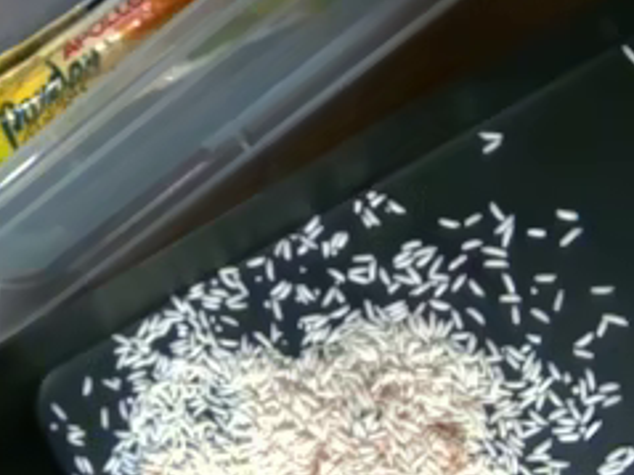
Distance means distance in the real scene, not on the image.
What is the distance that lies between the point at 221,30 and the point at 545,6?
123 millimetres

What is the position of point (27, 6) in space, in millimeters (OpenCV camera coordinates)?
(-93, -74, 276)

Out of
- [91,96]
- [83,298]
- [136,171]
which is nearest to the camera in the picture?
[91,96]

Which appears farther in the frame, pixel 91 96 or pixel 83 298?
pixel 83 298

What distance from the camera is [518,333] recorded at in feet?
0.85

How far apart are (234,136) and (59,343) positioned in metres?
0.09

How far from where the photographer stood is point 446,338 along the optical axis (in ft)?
0.86

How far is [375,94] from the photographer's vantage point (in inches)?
10.64

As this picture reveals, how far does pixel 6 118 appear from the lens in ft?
0.88

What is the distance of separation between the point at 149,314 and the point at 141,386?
24mm

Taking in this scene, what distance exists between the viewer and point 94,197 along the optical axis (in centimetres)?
24.5

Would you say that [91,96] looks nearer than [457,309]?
Yes

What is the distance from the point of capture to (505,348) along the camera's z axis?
0.26 metres

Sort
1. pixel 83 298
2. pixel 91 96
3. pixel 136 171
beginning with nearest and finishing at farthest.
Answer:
pixel 91 96 → pixel 136 171 → pixel 83 298

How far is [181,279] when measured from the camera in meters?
0.28

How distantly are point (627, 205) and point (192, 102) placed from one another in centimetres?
12.9

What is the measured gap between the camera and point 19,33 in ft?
0.91

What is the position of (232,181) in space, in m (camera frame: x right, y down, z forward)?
(-0.027, -0.017, 0.275)

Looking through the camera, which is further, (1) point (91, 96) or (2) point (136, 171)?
(2) point (136, 171)

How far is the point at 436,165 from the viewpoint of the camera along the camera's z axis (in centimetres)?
26.7

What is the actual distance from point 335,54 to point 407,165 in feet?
0.13

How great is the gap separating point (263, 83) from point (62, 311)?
0.318ft

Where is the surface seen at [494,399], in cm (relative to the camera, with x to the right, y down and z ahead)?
(5.3, 4.9, 26.1)
